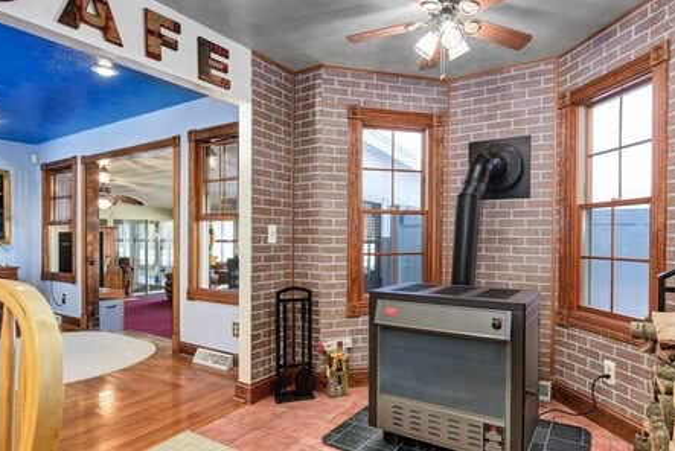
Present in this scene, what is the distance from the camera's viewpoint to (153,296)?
31.7ft

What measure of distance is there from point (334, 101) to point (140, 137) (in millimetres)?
2658

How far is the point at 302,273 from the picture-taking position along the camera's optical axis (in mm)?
3421

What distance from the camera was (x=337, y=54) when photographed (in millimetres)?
3172

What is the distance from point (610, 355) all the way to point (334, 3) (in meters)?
2.76

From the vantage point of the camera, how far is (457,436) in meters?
2.09

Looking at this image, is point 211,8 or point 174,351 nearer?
point 211,8

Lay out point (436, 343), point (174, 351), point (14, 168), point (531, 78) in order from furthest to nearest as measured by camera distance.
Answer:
point (14, 168) → point (174, 351) → point (531, 78) → point (436, 343)

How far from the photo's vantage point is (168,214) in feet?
36.3

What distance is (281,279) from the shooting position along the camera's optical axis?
3368mm

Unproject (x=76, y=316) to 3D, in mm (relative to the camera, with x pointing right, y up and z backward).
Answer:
(-3436, -1226, -5686)

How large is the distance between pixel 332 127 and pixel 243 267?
1.31 metres

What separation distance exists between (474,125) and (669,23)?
1359 millimetres

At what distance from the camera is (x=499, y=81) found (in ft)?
10.7

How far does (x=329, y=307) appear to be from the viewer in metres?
3.29

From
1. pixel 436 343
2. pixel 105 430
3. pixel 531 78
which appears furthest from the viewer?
pixel 531 78

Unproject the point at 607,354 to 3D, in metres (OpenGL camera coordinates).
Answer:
(1.73, -0.83, -2.47)

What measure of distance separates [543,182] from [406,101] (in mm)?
1277

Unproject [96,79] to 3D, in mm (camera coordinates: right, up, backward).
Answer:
(-2071, 1247, -3845)

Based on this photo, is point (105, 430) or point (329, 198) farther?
point (329, 198)

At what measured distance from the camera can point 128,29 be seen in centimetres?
246

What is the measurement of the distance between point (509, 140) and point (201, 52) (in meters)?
2.29

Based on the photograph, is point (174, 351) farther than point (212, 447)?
Yes
